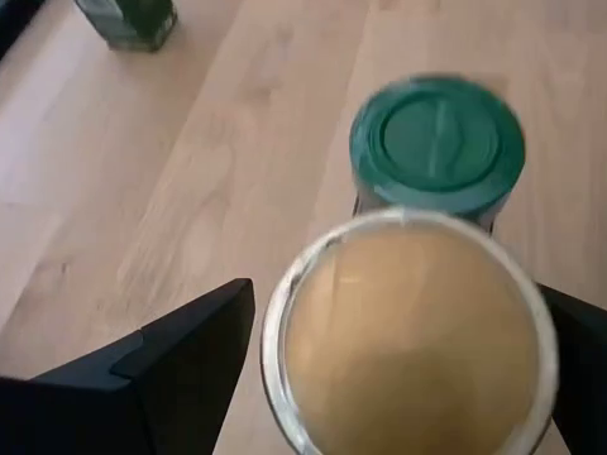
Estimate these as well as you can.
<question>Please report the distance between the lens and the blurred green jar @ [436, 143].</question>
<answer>10.1 cm</answer>
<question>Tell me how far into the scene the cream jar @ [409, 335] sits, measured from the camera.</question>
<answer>8.1 cm</answer>
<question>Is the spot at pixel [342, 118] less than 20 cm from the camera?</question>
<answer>no</answer>
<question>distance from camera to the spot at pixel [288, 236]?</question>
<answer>21.6 cm</answer>
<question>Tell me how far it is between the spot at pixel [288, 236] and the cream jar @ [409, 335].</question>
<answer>13.9 cm</answer>
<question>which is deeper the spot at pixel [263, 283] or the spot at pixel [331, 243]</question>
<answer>the spot at pixel [263, 283]</answer>
